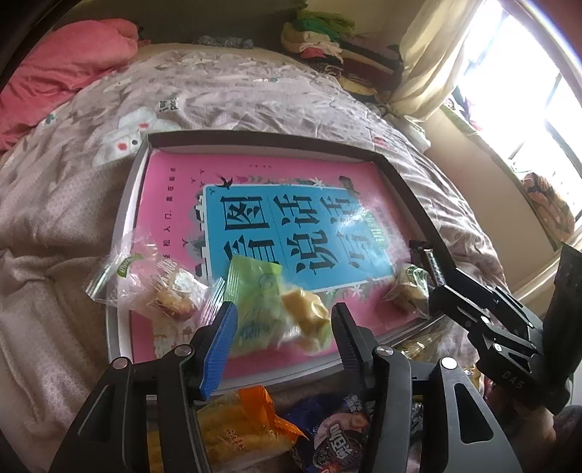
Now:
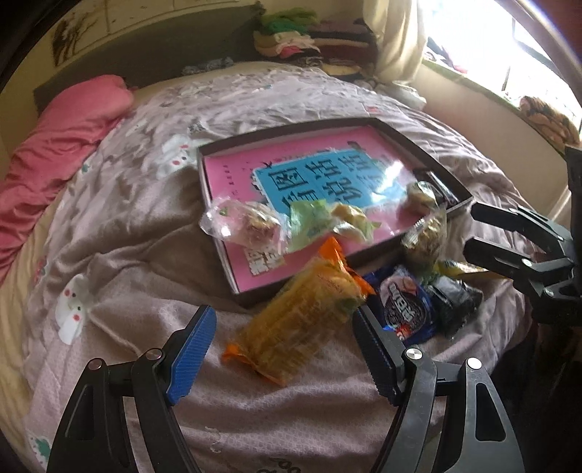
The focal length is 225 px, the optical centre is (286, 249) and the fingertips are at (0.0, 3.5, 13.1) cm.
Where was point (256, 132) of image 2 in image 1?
[232, 132]
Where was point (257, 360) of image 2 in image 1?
out of view
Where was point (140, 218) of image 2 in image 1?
[47, 225]
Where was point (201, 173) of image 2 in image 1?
[137, 174]
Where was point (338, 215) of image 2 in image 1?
[290, 311]
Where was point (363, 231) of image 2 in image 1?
[319, 340]
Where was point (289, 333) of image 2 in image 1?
out of view
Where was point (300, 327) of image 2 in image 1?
out of view
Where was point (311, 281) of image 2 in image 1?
[216, 432]
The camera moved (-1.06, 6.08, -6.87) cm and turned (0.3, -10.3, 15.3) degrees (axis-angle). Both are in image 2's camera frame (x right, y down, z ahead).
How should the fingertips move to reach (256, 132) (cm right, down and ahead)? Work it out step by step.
Same point in image 1: (232, 132)
Lens distortion: too large to triangulate
Depth ≈ 28.9 cm
Right of the camera ≈ -4.3 cm
Down from the camera ≈ -16.7 cm
From the fingertips = (right, down, depth) − fingertips = (-4.3, -16.7, 28.9) − (0.0, 3.5, 13.1) = (-4.3, -20.2, 15.8) cm
Between the fingers? no
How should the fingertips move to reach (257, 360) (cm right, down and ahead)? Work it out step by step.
Same point in image 1: out of view, so can't triangulate
Depth ≈ 12.5 cm
Right of the camera ≈ -1.8 cm
Down from the camera ≈ 6.8 cm
From the fingertips = (right, down, depth) − fingertips = (-1.8, 6.8, 12.5) − (0.0, 3.5, 13.1) = (-1.8, 3.3, -0.6) cm
Between the fingers? no
